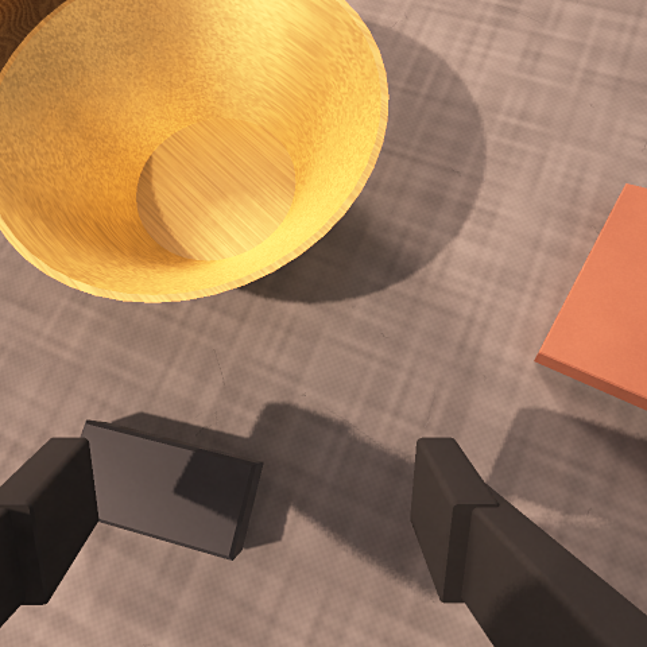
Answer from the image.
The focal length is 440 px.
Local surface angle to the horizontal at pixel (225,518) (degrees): 0
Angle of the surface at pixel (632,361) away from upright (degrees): 76
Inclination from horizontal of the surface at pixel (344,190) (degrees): 55
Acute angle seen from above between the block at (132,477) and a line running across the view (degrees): 12
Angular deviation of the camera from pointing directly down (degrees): 16
